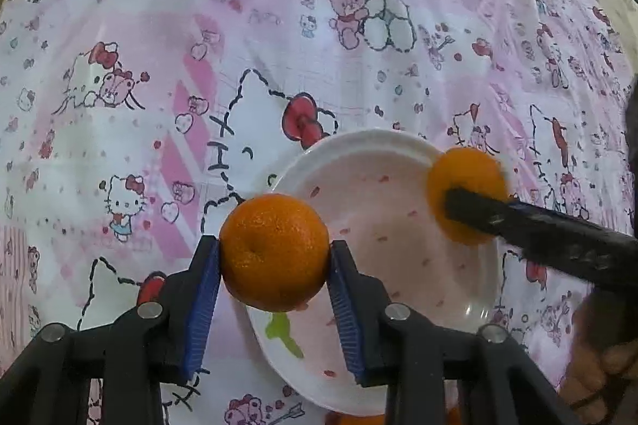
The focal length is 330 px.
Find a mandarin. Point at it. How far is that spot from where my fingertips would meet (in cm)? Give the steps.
Where the fingertips would meet: at (271, 251), depth ≈ 13.1 cm
Mandarin: at (274, 242), depth ≈ 11.1 cm
Ahead = object depth - fingertip depth = 11.1 - 13.1 = -2.0 cm
Right of the fingertips ≈ 0.1 cm
Down from the fingertips ≈ -0.8 cm
Straight-line distance = sqrt(ahead^2 + right^2 + down^2) = sqrt((-2.0)^2 + 0.1^2 + (-0.8)^2) = 2.2 cm
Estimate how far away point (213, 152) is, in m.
0.208
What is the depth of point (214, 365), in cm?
16.7
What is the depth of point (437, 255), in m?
0.235
